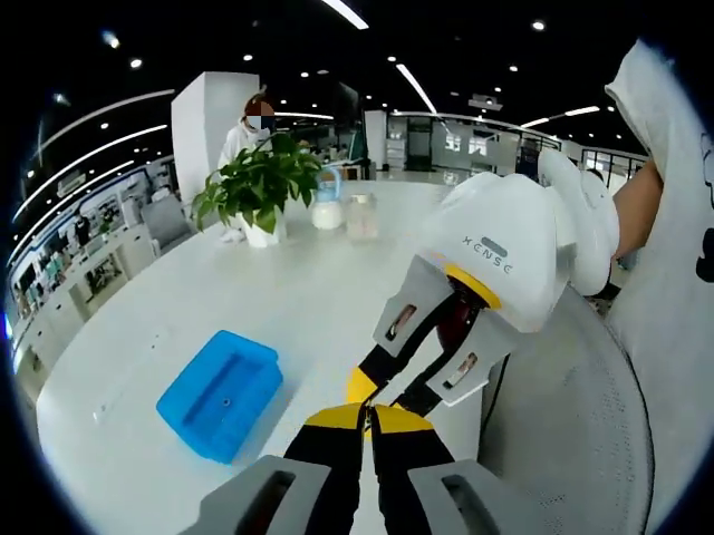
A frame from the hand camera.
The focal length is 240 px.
Depth comparison between the point at (201, 168) and the point at (387, 201): which is farther?
Answer:
The point at (201, 168).
how much farther is the point at (202, 441) compared to the point at (486, 231)
Answer:
10 centimetres.
Which has the larger depth value, the point at (353, 409) or the point at (230, 381)?
Answer:
The point at (230, 381).
Looking at this photo, what's the depth of the point at (196, 297)?
Answer:
47 centimetres.
